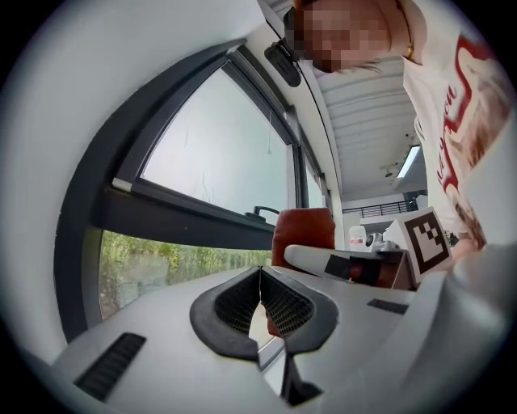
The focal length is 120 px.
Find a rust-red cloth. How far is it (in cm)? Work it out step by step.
Location: (311, 227)
Endpoints: (273, 240), (334, 240)
Span in pixels = 334 - 273 = 61 px
Actual span ≈ 7.3 cm
Distance = focal length · actual span / span in pixels = 120 · 7.3 / 61 = 14.4 cm
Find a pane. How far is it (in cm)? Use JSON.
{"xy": [220, 153], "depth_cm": 39.2}
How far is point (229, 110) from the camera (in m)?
0.451
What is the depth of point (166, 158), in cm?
25.0
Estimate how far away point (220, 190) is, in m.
0.373
